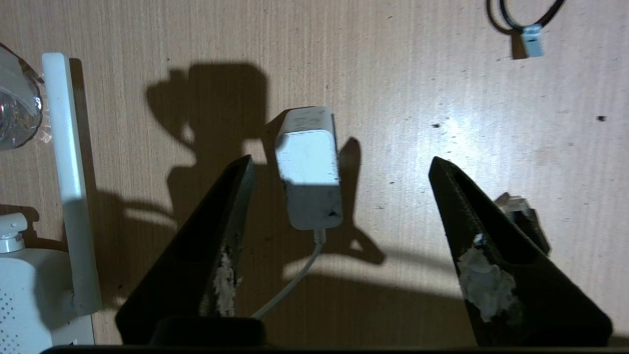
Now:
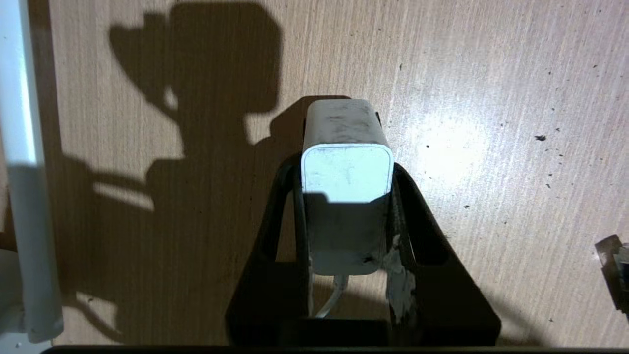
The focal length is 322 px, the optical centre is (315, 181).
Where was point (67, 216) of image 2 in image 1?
[100, 222]
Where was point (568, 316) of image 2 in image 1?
hidden
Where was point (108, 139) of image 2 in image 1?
[127, 162]
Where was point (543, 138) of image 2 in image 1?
[438, 126]
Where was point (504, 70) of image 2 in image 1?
[401, 80]
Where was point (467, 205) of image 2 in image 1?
[392, 182]
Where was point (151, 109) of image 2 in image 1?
[155, 137]
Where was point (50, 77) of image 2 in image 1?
[84, 122]
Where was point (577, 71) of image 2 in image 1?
[452, 75]
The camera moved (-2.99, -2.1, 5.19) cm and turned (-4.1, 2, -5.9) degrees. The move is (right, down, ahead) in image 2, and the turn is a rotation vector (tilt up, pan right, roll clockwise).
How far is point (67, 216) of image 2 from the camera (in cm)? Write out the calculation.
Match in image 1: (100, 222)
Lens distortion: small
Without the rotation = (100, 222) rotated by (4.1, -2, 5.9) degrees = (82, 176)
Disparity in y = 176 − 216 = -40 px
Pixels from centre = 176 − 181 = -5 px
Depth = (focal length × move down − pixels from centre × move ahead) / disparity = (322 × (-2.1) − (-5) × 5.19) / (-40) = (-676.2 − (-25.95)) / (-40) = -650.25 / (-40) = 16.3 cm
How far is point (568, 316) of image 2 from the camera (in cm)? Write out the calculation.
Match in image 1: hidden, so can't triangulate
Depth by eye ≈ 16.2 cm
